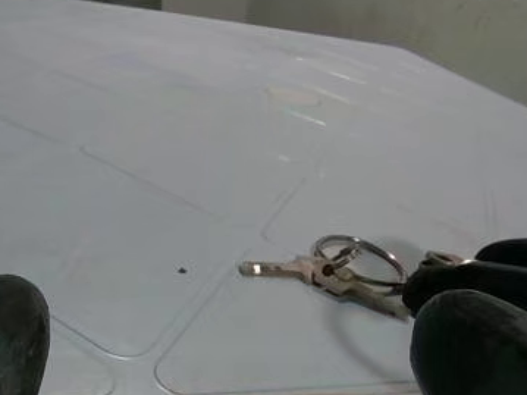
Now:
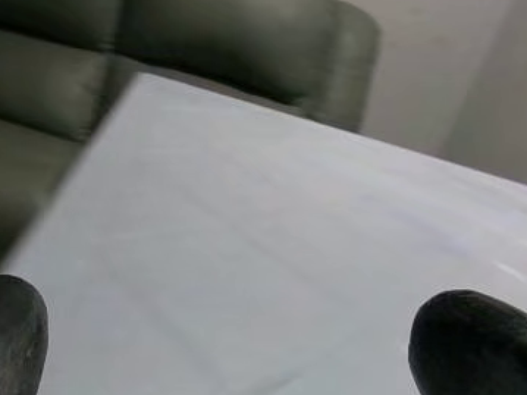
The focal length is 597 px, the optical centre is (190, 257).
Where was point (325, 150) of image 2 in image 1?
[84, 23]
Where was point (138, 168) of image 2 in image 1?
out of view
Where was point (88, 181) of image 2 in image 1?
out of view
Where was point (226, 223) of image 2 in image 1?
out of view
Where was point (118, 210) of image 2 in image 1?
out of view
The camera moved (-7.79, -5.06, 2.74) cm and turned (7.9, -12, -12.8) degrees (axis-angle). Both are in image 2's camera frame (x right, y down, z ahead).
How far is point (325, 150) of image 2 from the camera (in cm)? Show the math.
Same point in image 1: (84, 23)
Lens distortion: small
Without the rotation = (84, 23) rotated by (-7.9, 12, 12.8) degrees = (254, 111)
Parallax in x = 254 − 325 = -71 px
Pixels from centre = 254 − 190 = 64 px
Depth = (focal length × move right − pixels from centre × move ahead) ÷ parallax = (597 × (-7.79) − 64 × 2.74) ÷ (-71) = (-4650.63 − 175.36) ÷ (-71) = -4825.99 ÷ (-71) = 68.0 cm
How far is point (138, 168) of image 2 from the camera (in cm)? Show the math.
Same point in image 1: out of view, so can't triangulate
Depth ≈ 42.2 cm
